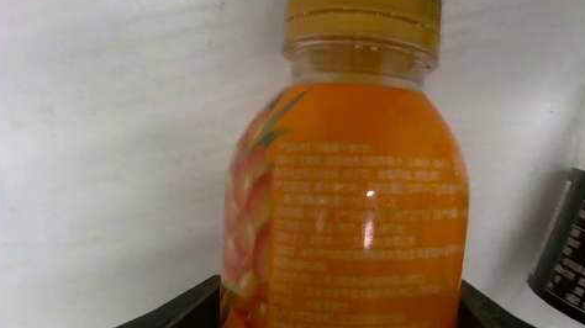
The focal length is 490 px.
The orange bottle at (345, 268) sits 2.0 inches from the gripper's fingertips.
